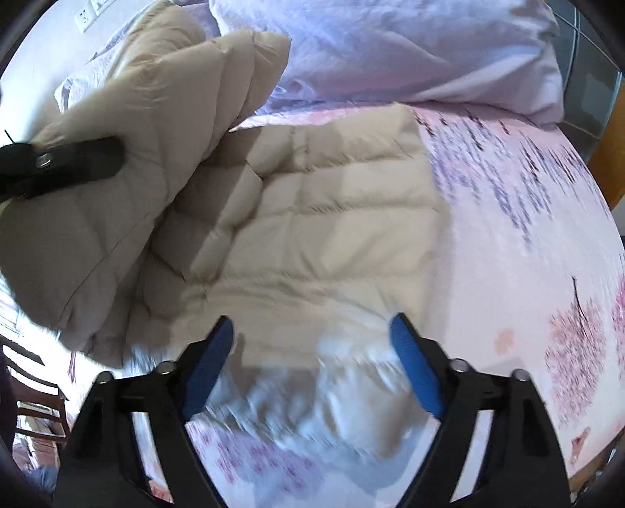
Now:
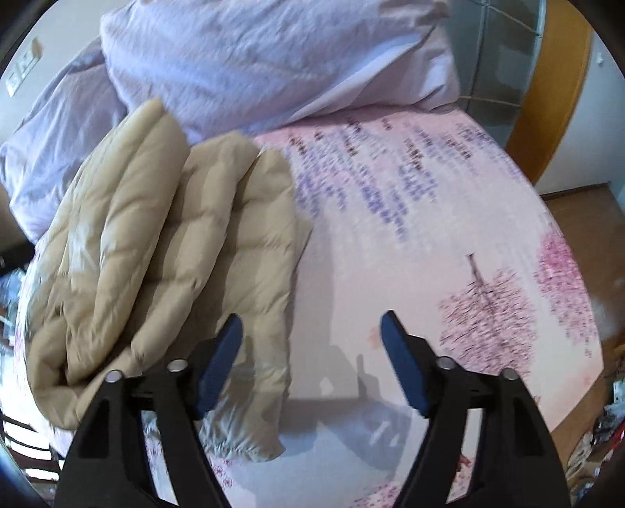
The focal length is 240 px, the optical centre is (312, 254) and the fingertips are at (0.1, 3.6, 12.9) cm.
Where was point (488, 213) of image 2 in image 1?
[587, 242]
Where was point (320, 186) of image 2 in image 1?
[455, 174]
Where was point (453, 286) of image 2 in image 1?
[560, 305]
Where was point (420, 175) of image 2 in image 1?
[539, 188]
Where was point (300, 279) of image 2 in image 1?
[439, 266]
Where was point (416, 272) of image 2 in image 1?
[536, 283]
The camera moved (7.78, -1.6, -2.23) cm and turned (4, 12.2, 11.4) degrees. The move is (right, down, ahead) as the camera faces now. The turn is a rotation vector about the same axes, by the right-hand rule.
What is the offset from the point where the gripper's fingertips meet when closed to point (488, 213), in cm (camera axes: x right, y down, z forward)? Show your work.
Match in image 1: (587, 242)
Lens distortion: too large to triangulate
Depth ≈ 23.5 cm
Right of the camera ≈ 21.8 cm
Down from the camera ≈ -5.1 cm
From the fingertips = (right, down, depth) − fingertips = (21.8, -5.1, 23.5) − (0.1, 3.6, 12.9) = (21.7, -8.7, 10.6) cm
Between the fingers? no
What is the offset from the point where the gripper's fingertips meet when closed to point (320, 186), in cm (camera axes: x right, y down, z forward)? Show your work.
Match in image 1: (455, 174)
Lens distortion: too large to triangulate
Depth ≈ 27.5 cm
Right of the camera ≈ 1.0 cm
Down from the camera ≈ -8.0 cm
From the fingertips = (right, down, depth) − fingertips = (1.0, -8.0, 27.5) − (0.1, 3.6, 12.9) = (0.9, -11.6, 14.6) cm
Between the fingers? no
